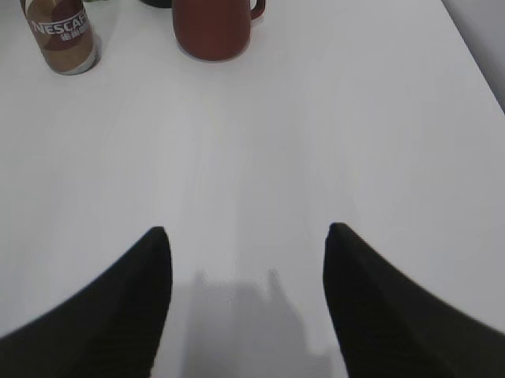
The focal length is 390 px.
Relative to the gripper, the coffee bottle located at x=58, y=23 is on the left.
The horizontal and vertical correction to target the brown mug located at x=213, y=27 is 2.8 cm to the left and 4.9 cm up.
The distance between the lens and the brown mug located at x=213, y=27 is 35.3 cm.
The gripper's remaining advance to be level with the coffee bottle located at x=58, y=23 is 25.3 cm.
